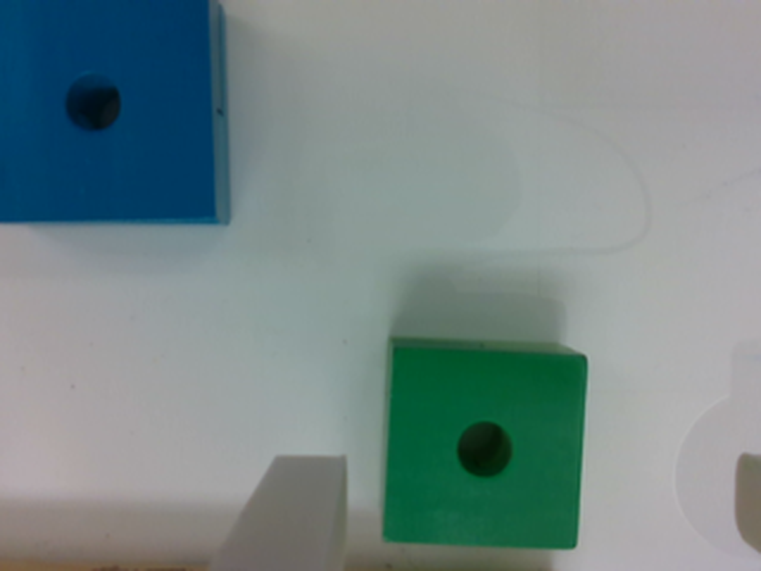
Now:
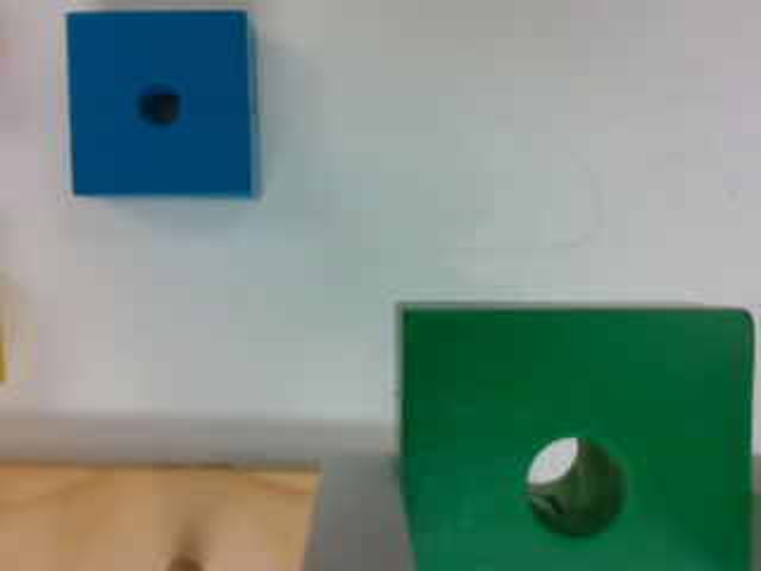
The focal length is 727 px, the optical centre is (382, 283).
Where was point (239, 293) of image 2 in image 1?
[203, 344]
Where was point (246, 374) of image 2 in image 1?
[212, 447]
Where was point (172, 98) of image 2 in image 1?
[114, 96]
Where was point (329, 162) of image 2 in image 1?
[318, 178]
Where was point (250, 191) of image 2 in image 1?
[215, 214]
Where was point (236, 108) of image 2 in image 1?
[195, 107]
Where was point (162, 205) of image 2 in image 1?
[106, 233]
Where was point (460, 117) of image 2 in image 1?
[484, 120]
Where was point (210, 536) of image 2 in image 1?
out of view
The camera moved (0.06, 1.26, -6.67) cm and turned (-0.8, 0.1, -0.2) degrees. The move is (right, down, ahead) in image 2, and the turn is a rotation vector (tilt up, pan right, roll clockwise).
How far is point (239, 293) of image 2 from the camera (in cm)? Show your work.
Same point in image 1: (203, 344)
Lens distortion: small
Corrected for the turn = (203, 344) rotated by (0.8, -0.1, 0.2) degrees = (202, 333)
Parallax in y = 333 - 293 = 40 px
Pixels from centre = 333 - 283 = 50 px
Depth = (focal length · move down - pixels from centre · move ahead) / parallax = (727 · 1.26 - 50 · (-6.67)) / 40 = (916.02 - (-333.5)) / 40 = 1249.52 / 40 = 31.2 cm
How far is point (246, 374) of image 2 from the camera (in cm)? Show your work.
Same point in image 1: (212, 447)
Lens distortion: small
Corrected for the turn = (212, 447) rotated by (0.8, -0.1, 0.2) degrees = (211, 436)
Parallax in y = 436 - 374 = 62 px
Pixels from centre = 436 - 283 = 153 px
Depth = (focal length · move down - pixels from centre · move ahead) / parallax = (727 · 1.26 - 153 · (-6.67)) / 62 = (916.02 - (-1020.51)) / 62 = 1936.53 / 62 = 31.2 cm
